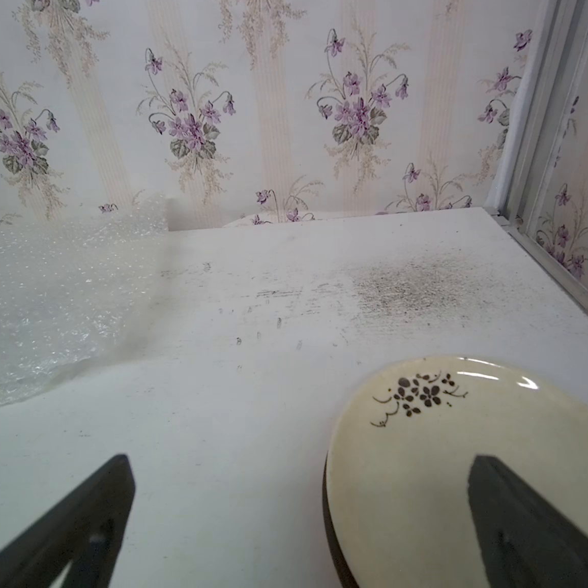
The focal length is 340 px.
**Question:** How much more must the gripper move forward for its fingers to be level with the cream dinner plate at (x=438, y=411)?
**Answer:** 9.9 cm

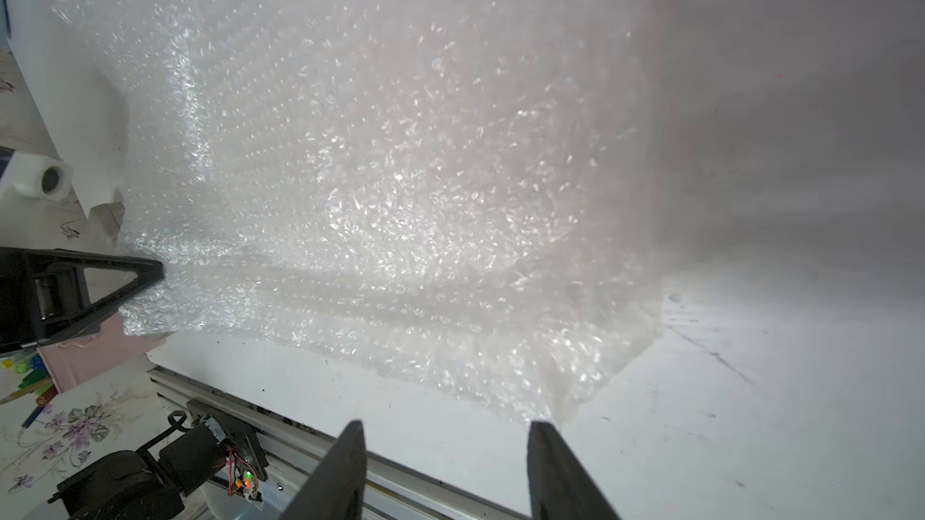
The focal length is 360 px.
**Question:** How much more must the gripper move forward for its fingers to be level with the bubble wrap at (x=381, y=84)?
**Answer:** 11.3 cm

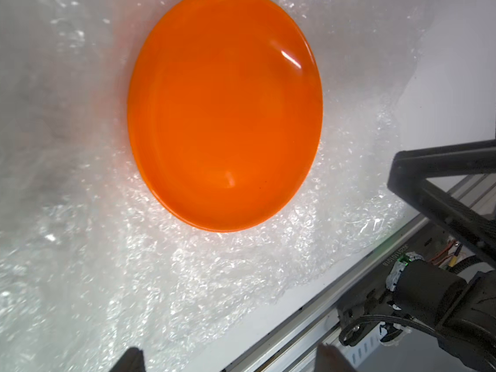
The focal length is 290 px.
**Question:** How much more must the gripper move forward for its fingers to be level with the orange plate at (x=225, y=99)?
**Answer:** 15.1 cm

